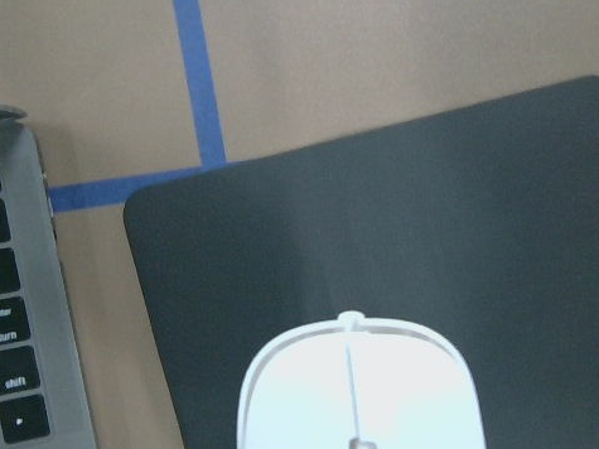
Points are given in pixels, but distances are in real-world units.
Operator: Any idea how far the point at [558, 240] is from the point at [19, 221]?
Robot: It's about 21.5 centimetres.
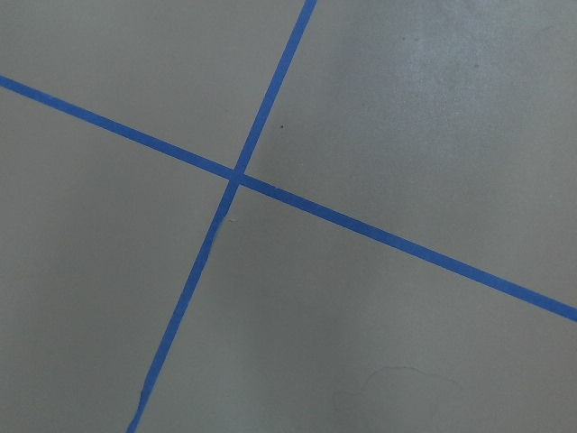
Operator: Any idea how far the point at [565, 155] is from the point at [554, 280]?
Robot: It's about 10.5 centimetres.
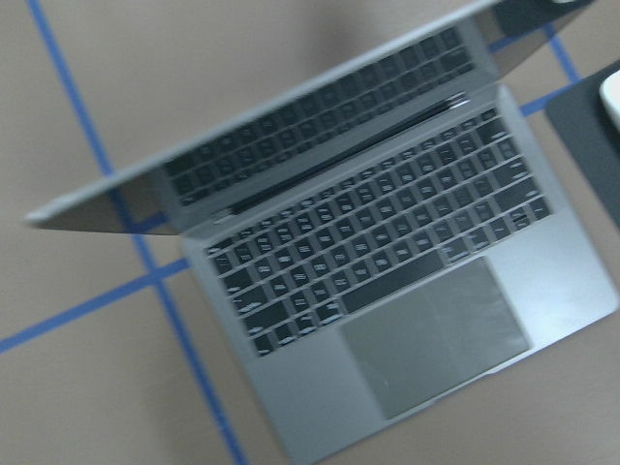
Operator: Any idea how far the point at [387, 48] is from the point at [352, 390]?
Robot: It's about 28.2 centimetres.
